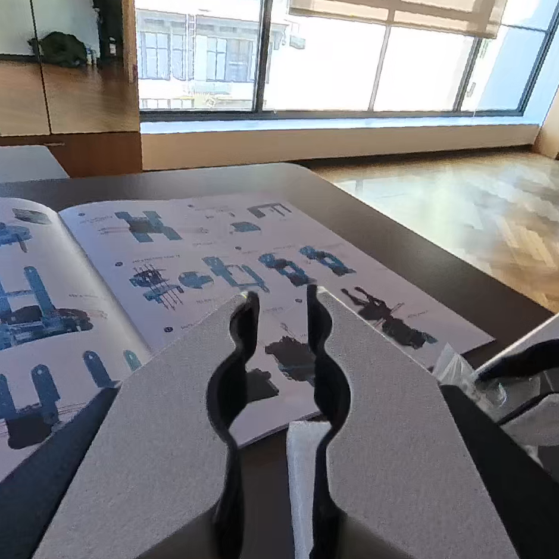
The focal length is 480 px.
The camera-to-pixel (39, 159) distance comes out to 1.65 m.
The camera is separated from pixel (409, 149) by 4.76 m.
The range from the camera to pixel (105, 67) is 2.65 m.
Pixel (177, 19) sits 3.40 m from the camera.
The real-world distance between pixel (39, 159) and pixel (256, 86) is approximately 2.59 m.
